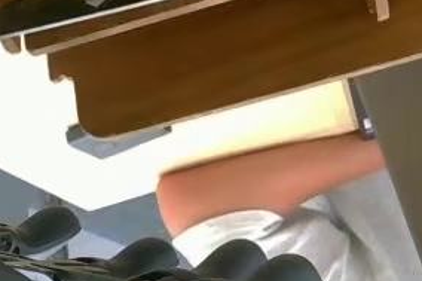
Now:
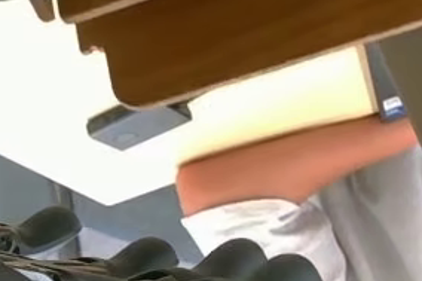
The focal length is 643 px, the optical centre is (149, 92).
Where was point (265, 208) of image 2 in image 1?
[249, 219]
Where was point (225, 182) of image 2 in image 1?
[206, 192]
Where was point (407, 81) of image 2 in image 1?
[379, 107]
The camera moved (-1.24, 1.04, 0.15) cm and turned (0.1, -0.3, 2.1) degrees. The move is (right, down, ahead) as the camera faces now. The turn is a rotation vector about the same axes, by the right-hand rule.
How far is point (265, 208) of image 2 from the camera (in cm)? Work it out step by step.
Match in image 1: (249, 219)
Lens distortion: small
Without the rotation = (249, 219) rotated by (-0.1, 0.3, -2.1) degrees = (257, 216)
Shift in x = 257 − 265 = -8 px, too small to triangulate
Estimated depth ≈ 59.6 cm
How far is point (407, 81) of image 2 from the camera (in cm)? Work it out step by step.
Match in image 1: (379, 107)
Lens distortion: small
Without the rotation = (379, 107) rotated by (-0.1, 0.3, -2.1) degrees = (383, 100)
Shift in x = 383 − 407 = -24 px
Pixels from centre = 383 − 149 = 234 px
Depth = (focal length × move right − pixels from centre × move ahead) / shift = (643 × (-1.24) − 234 × 0.15) / (-24) = (-797.32 − 35.1) / (-24) = -832.42 / (-24) = 34.7 cm
